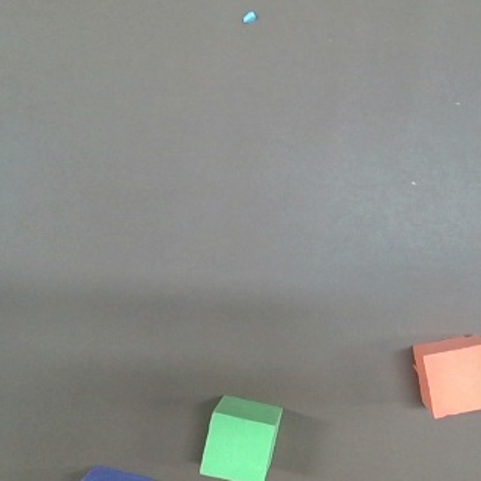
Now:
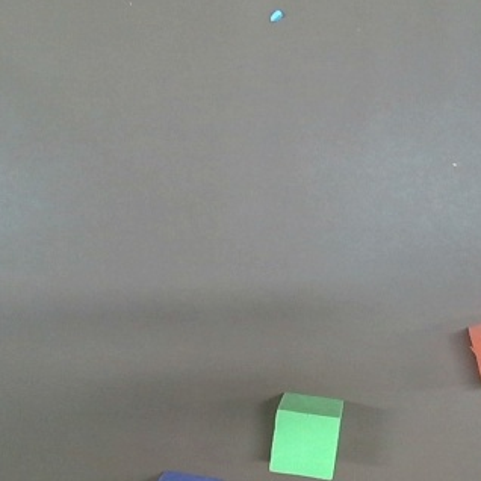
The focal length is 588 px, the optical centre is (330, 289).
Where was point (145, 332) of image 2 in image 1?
[87, 322]
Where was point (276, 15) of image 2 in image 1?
[249, 17]
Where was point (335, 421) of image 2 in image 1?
[271, 428]
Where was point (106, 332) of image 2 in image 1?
[46, 318]
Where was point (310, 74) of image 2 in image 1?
[278, 79]
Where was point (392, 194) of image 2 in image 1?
[349, 206]
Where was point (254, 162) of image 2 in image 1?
[214, 161]
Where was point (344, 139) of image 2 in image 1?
[305, 148]
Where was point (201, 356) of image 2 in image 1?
[142, 351]
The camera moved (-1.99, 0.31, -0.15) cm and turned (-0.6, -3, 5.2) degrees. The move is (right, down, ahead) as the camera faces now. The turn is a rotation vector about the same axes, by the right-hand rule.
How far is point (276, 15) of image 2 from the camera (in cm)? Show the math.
Same point in image 1: (249, 17)
Lens distortion: small
With the camera's turn undone = (249, 17) rotated by (0.6, 3, -5.2) degrees = (255, 18)
Disparity in x = 255 - 276 = -21 px
Pixels from centre = 255 - 330 = -75 px
Depth = (focal length * move right - pixels from centre * move ahead) / disparity = (588 * (-1.99) - (-75) * (-0.15)) / (-21) = (-1170.12 - 11.25) / (-21) = -1181.37 / (-21) = 56.3 cm
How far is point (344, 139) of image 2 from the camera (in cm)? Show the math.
Same point in image 1: (305, 148)
Lens distortion: small
With the camera's turn undone = (305, 148) rotated by (0.6, 3, -5.2) degrees = (323, 143)
Disparity in x = 323 - 344 = -21 px
Pixels from centre = 323 - 330 = -7 px
Depth = (focal length * move right - pixels from centre * move ahead) / disparity = (588 * (-1.99) - (-7) * (-0.15)) / (-21) = (-1170.12 - 1.05) / (-21) = -1171.17 / (-21) = 55.8 cm
